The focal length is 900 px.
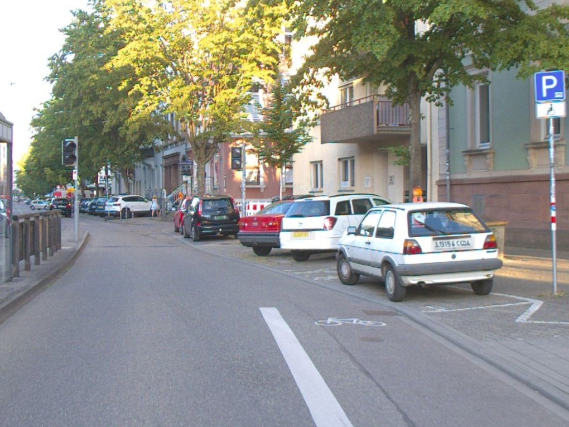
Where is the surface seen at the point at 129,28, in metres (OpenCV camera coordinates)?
(-6.86, -7.80, 39.21)

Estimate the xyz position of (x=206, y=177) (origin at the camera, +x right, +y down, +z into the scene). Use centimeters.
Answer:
(-466, -204, 5346)

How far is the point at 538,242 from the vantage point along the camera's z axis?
23150mm

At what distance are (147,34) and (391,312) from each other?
31.5 m

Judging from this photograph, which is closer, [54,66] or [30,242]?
[30,242]

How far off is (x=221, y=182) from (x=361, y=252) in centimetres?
3941

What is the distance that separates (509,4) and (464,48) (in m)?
2.03

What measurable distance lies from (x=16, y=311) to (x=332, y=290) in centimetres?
579

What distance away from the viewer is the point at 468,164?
87.6 feet

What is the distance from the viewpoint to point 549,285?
1496cm

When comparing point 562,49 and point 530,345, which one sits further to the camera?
point 562,49

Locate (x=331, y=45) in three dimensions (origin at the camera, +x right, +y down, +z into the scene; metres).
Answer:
(1.17, -3.98, 22.39)

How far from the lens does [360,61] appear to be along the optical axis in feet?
66.1

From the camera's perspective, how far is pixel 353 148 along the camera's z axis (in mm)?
35328

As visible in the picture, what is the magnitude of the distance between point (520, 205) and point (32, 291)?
14.5 m

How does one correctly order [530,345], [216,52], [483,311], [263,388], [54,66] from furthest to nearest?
[54,66], [216,52], [483,311], [530,345], [263,388]

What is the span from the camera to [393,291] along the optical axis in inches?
558

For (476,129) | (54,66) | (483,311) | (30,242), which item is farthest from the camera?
(54,66)

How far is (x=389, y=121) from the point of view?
97.7 feet

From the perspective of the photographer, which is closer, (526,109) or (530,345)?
(530,345)

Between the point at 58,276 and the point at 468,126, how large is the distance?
14.1 m

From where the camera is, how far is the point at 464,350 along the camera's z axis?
31.5ft

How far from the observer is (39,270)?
17.6m
